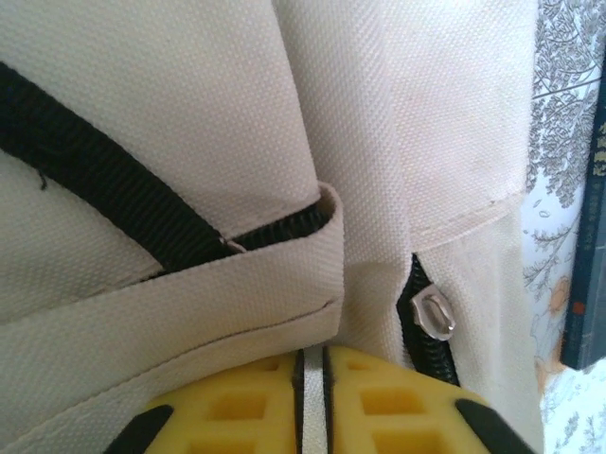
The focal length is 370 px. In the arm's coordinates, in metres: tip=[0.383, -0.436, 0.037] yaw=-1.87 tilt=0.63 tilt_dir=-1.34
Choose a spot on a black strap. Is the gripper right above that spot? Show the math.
Black strap: pixel (103, 180)
Going straight down, the gripper lands at: (309, 359)
Error right in the picture ≈ -0.043 m
Error up in the picture ≈ 0.047 m
Picture right, in the arm's axes = (cos(yaw), sin(yaw)) = (cos(-1.87), sin(-1.87)) = (-0.295, -0.956)
Picture up, in the arm's axes = (-sin(yaw), cos(yaw)) = (0.956, -0.295)
Move = error right × picture right + error up × picture up = -0.043 × (-0.295, -0.956) + 0.047 × (0.956, -0.295) = (0.058, 0.027) m
New position = tip + move = (0.383, -0.436) + (0.058, 0.027) = (0.441, -0.409) m
Length of the move = √(0.058² + 0.027²) = 0.064 m
Lined up (within 0.02 m)? 0.064 ≥ 0.02, so no
